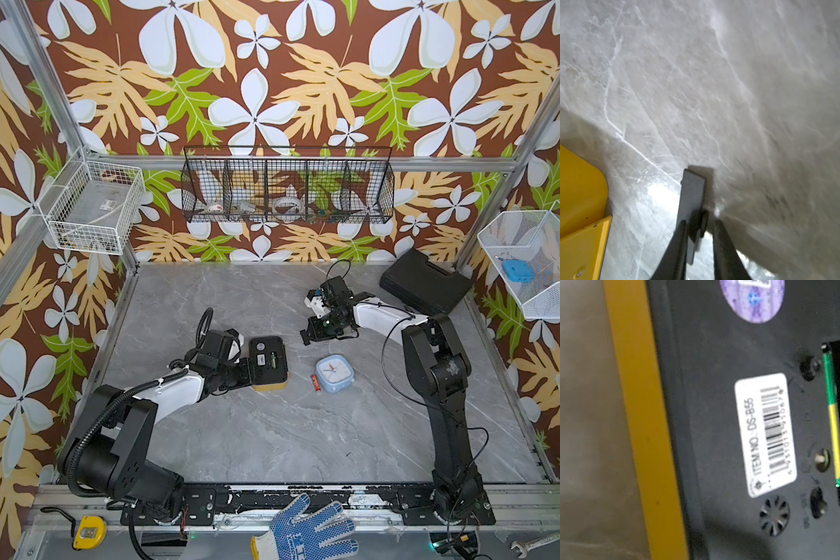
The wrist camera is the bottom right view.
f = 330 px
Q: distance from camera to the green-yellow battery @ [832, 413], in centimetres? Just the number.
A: 11.0
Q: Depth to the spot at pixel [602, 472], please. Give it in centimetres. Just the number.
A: 11.1
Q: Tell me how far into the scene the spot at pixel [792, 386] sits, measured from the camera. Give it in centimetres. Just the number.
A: 10.1
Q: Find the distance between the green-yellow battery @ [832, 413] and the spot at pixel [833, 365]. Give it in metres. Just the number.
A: 0.016
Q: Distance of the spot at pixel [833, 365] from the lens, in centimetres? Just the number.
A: 11.1
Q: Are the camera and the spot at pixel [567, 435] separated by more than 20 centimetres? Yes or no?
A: no
